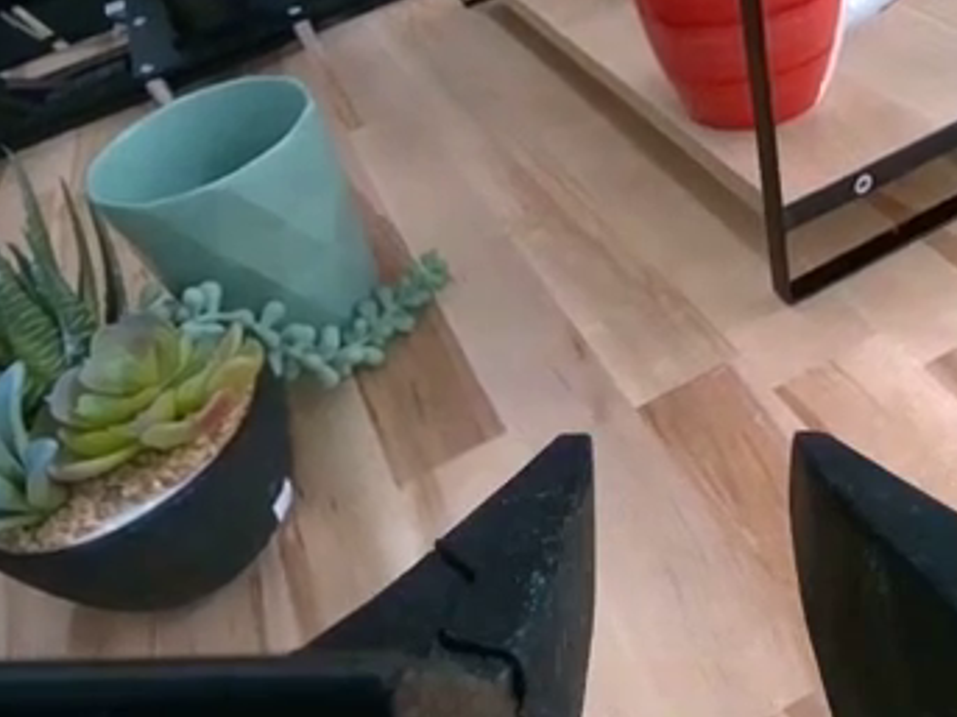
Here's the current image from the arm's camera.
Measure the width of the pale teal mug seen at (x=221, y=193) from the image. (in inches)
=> 3.1 inches
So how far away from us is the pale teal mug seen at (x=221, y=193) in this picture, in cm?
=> 31.1 centimeters
